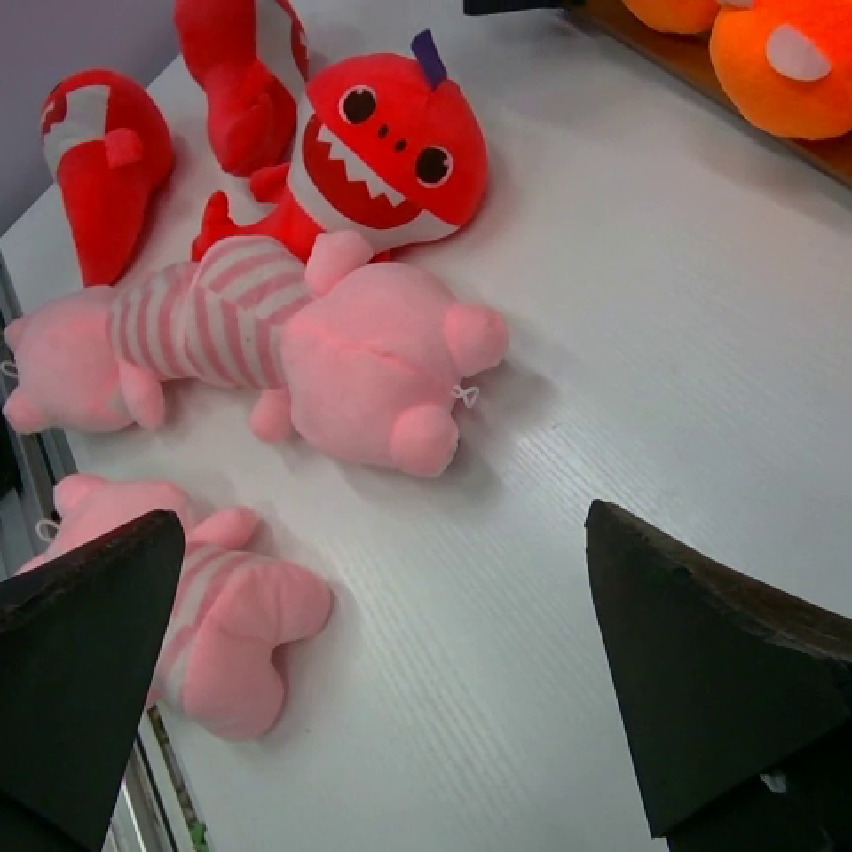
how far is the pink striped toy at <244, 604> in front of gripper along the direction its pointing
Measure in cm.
7.9 cm

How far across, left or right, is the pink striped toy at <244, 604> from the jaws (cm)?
7.6 cm left

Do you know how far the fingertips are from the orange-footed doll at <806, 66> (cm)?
28.7 cm

